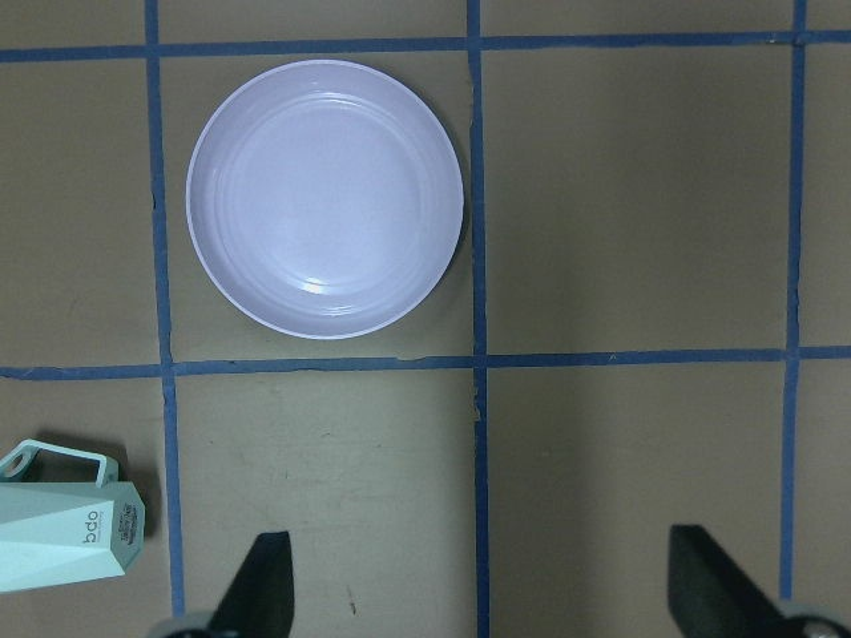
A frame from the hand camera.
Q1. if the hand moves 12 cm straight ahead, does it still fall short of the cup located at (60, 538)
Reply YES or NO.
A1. YES

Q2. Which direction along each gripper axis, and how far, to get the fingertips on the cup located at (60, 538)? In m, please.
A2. 0.266 to the left, 0.120 down, 0.245 forward

